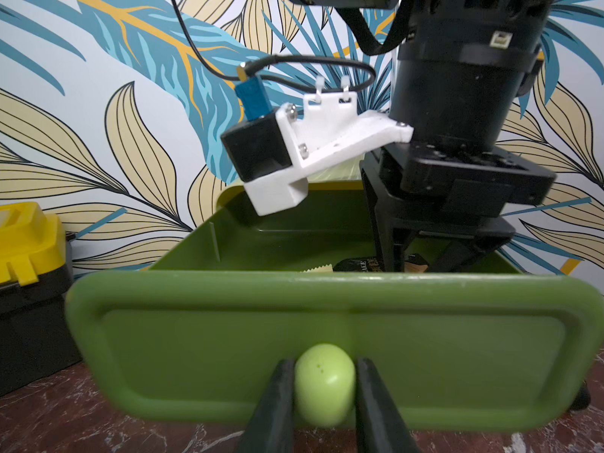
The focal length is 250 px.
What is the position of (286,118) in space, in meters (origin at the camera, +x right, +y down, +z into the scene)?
(-0.007, -0.048, 0.122)

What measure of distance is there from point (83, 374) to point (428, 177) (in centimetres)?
45.1

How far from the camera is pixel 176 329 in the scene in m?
0.098

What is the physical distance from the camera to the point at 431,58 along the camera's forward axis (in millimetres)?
107

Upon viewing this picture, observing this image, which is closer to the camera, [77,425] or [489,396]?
[489,396]

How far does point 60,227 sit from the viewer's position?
39.6 cm

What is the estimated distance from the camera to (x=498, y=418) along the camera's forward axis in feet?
0.318

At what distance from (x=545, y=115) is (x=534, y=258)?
0.271 metres

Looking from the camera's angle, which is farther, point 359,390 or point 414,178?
point 414,178

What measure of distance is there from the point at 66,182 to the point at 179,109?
21.0 cm

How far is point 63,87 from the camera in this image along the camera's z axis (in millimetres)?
417

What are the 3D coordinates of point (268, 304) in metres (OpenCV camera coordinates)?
(-0.011, 0.025, 0.088)

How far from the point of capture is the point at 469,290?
0.079 m

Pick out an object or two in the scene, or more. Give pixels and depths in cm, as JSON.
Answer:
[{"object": "green drawer", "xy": [197, 344], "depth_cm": 10.0}]

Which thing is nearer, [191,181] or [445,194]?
[445,194]

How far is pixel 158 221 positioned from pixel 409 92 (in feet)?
1.711

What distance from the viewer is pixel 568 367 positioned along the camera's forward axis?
0.083m

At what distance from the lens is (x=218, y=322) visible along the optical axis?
9.4 cm
